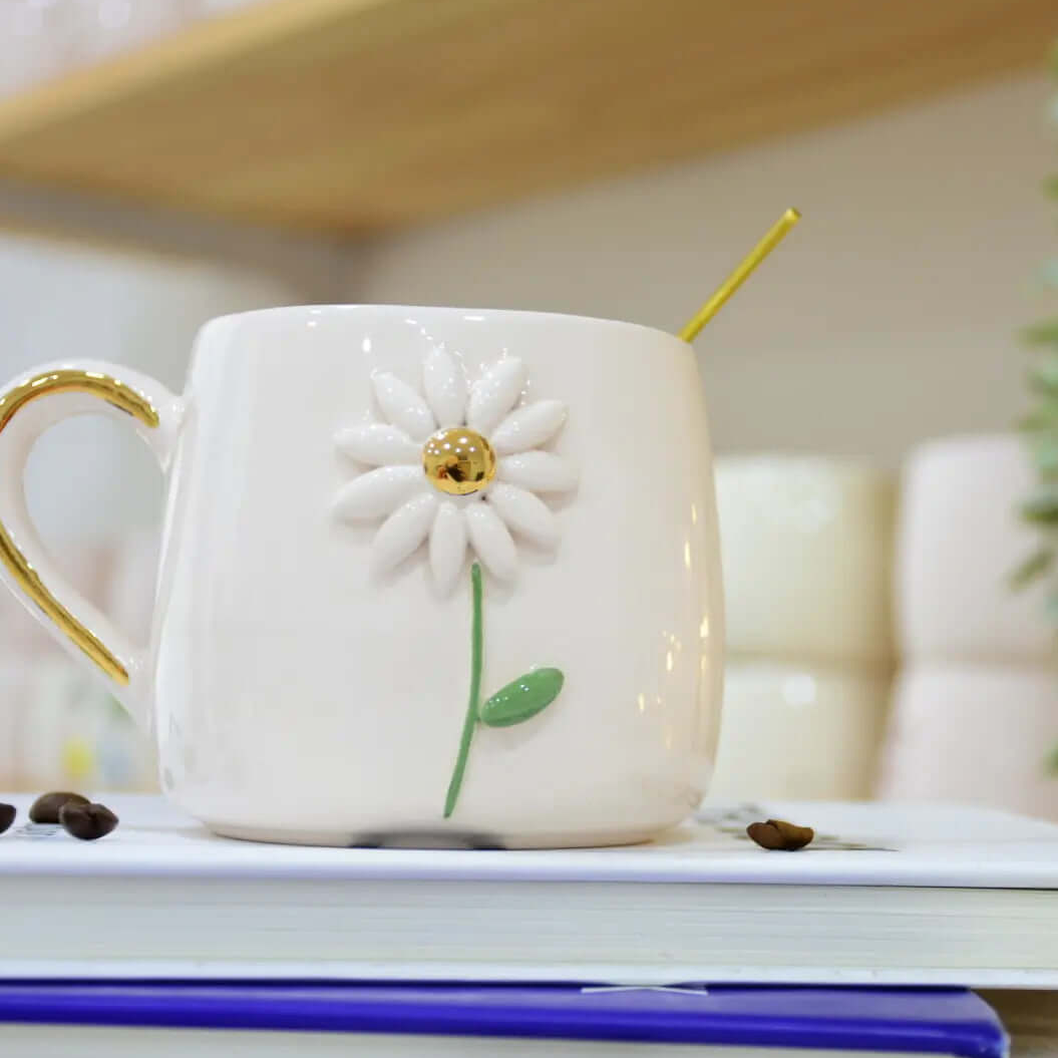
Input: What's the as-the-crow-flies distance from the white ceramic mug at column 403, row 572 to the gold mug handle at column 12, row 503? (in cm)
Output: 8.3 centimetres
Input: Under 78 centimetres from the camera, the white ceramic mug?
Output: yes
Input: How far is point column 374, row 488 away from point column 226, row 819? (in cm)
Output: 6.1 centimetres
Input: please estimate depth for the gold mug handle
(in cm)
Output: 49.1 centimetres
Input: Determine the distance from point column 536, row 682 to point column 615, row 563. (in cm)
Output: 2.6 centimetres
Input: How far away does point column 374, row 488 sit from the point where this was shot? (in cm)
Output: 45.2 centimetres
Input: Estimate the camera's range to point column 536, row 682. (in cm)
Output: 45.3 centimetres
